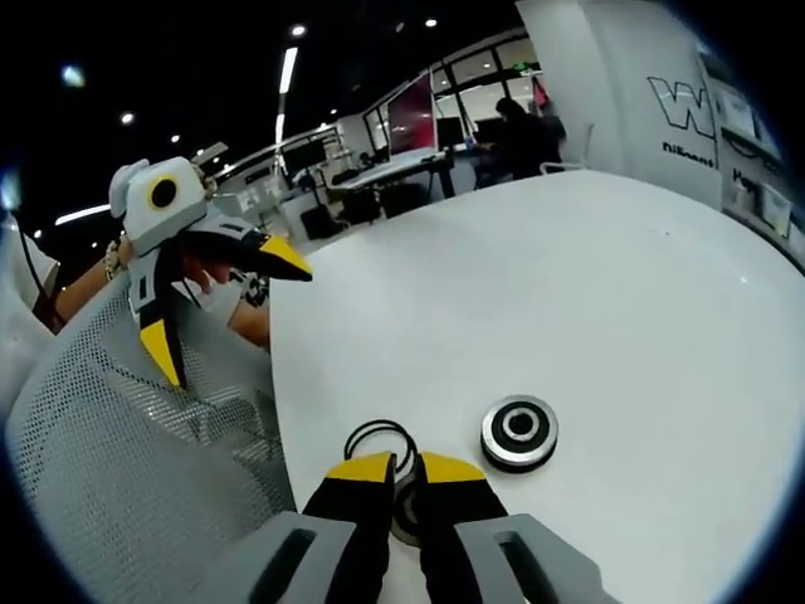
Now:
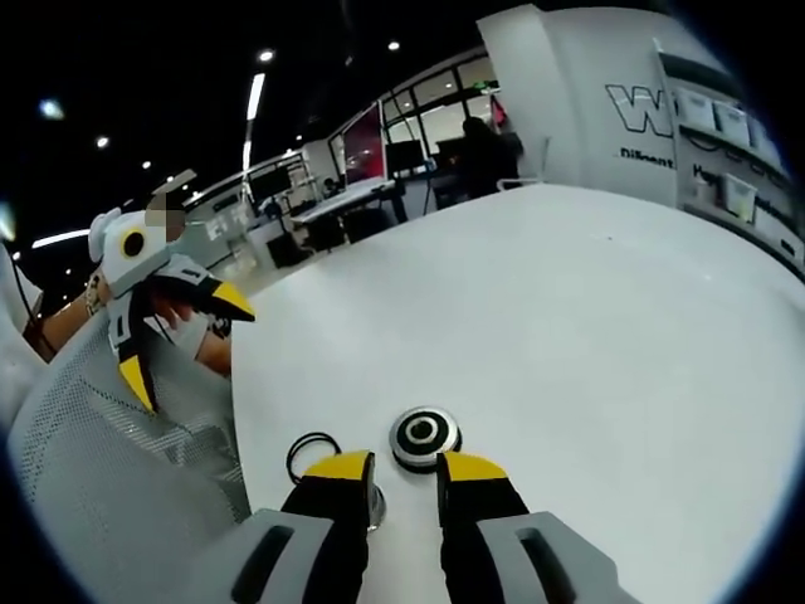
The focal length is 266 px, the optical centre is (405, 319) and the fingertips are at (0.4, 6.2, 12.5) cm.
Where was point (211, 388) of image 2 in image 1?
[247, 359]
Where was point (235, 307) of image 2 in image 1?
[288, 264]
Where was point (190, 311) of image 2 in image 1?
[227, 272]
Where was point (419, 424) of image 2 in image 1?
[518, 417]
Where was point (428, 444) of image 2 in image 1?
[528, 440]
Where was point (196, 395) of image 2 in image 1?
[229, 366]
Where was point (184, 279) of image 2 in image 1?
[223, 234]
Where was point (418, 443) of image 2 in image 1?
[517, 439]
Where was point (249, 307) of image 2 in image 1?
[305, 265]
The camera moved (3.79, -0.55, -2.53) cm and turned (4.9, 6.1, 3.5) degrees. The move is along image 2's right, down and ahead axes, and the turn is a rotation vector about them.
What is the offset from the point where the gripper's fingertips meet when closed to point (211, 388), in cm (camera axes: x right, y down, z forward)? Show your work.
Same point in image 1: (247, 359)
Lens distortion: too large to triangulate
Depth ~ 23.8 cm
Right of the camera ~ -22.2 cm
Down from the camera ~ 7.8 cm
From the fingertips = (right, down, depth) - fingertips = (-22.2, 7.8, 23.8) - (0.4, 6.2, 12.5) = (-22.6, 1.6, 11.3) cm
Would the fingertips close on that exact spot? no
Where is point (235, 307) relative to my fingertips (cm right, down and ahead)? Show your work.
Same point in image 1: (288, 264)
Lens distortion: too large to triangulate
Depth ~ 19.6 cm
Right of the camera ~ -14.7 cm
Down from the camera ~ -1.0 cm
From the fingertips = (right, down, depth) - fingertips = (-14.7, -1.0, 19.6) - (0.4, 6.2, 12.5) = (-15.1, -7.2, 7.1) cm
Would the fingertips close on that exact spot? no
